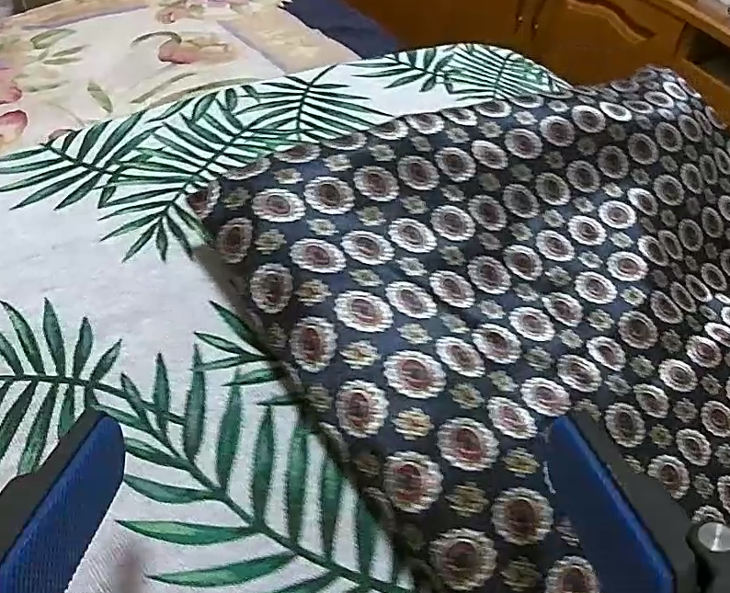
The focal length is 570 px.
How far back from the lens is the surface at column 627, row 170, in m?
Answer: Around 0.237 m.
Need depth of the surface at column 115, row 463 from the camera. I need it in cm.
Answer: It's roughly 10.9 cm from the lens.
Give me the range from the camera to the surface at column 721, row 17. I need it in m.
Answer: Estimated at 0.984 m.
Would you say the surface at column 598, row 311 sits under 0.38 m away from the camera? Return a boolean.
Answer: true
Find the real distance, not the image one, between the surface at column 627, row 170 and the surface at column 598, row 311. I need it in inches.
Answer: It's about 3.3 in.
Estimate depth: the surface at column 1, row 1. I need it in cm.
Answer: About 133.5 cm from the camera.
